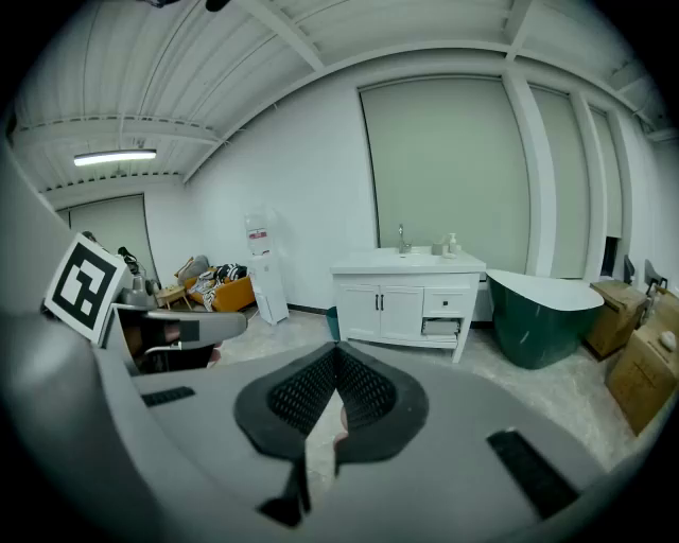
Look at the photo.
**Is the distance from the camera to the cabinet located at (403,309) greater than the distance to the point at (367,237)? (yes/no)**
no

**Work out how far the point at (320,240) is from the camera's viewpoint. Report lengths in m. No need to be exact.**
1.69 meters

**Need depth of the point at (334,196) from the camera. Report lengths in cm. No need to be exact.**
150 centimeters

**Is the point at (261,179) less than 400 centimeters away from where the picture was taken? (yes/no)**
yes

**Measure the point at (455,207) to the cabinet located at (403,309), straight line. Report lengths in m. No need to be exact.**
1.04 meters

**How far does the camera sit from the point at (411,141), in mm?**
1198 millimeters

